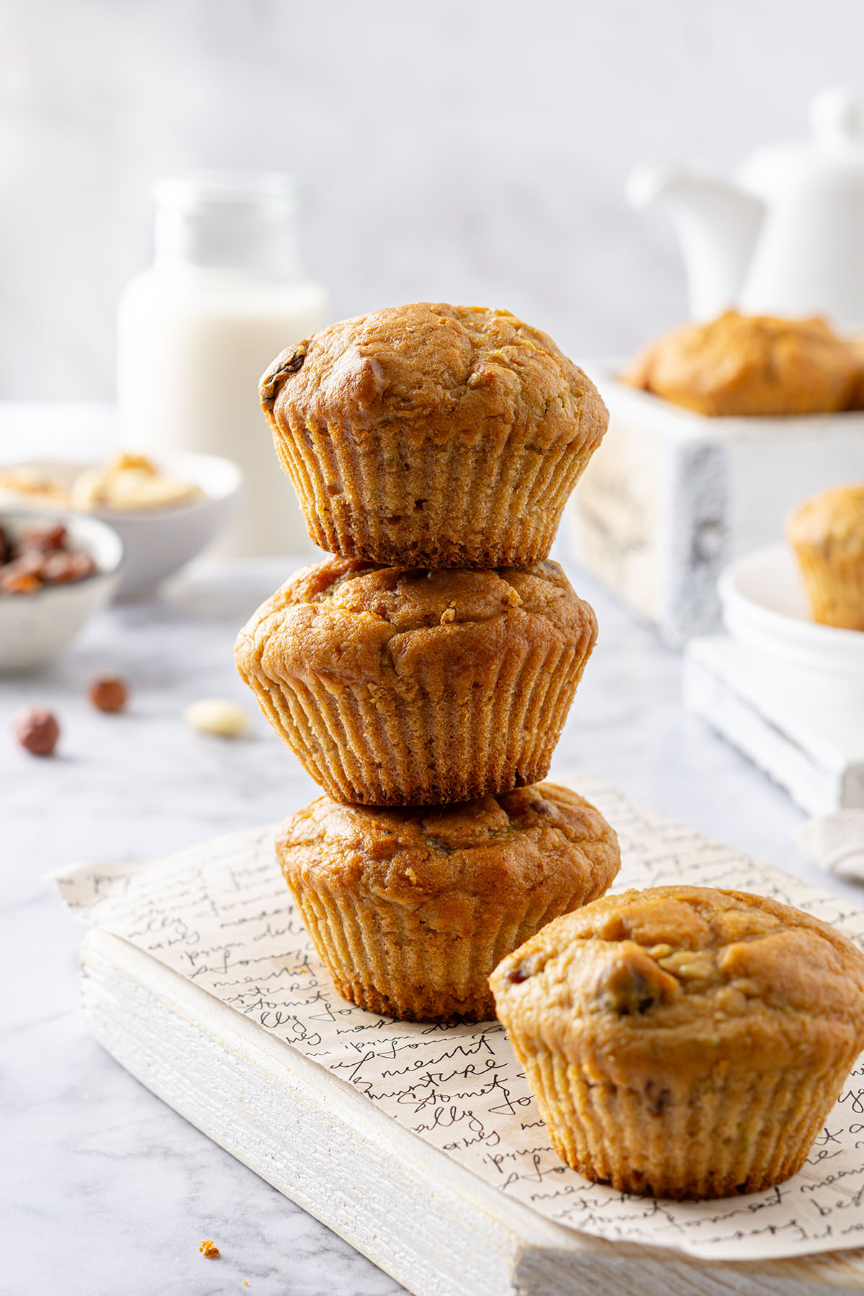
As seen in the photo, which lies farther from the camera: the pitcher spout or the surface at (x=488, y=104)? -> the surface at (x=488, y=104)
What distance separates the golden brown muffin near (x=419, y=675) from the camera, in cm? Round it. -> 45 cm
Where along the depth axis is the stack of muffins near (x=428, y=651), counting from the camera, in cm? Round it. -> 45 cm
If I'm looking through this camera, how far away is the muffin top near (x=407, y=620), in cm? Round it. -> 45 cm
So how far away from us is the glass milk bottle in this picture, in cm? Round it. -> 83 cm
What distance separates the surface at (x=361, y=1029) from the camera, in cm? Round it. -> 46 cm
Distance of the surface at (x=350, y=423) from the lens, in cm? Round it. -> 44 cm
